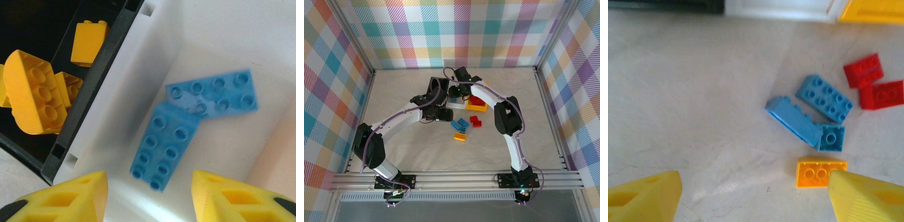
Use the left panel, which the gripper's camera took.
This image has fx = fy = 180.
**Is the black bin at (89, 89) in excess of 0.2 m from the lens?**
no

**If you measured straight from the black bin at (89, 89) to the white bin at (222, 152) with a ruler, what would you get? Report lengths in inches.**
4.6 in

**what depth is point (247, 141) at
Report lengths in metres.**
0.146 m

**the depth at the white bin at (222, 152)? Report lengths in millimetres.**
150 mm

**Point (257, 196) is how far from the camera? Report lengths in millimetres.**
63 mm

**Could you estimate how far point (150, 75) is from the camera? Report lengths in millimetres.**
122 mm

